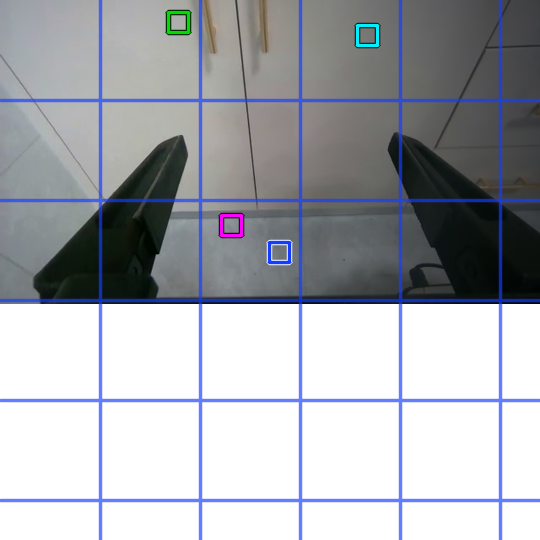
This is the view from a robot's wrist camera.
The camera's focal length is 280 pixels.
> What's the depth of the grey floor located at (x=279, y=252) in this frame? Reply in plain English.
The range from the camera to the grey floor located at (x=279, y=252) is 75.2cm.
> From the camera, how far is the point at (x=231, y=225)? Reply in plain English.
By my estimate, the point at (x=231, y=225) is 81.3cm from the camera.
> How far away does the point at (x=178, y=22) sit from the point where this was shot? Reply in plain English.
The depth of the point at (x=178, y=22) is 40.2cm.
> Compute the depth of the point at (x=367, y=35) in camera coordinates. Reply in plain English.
The point at (x=367, y=35) sits 42.1cm from the camera.
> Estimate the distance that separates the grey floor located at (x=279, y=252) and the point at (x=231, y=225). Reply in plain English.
A straight line from the grey floor located at (x=279, y=252) to the point at (x=231, y=225) would be 16.5cm long.
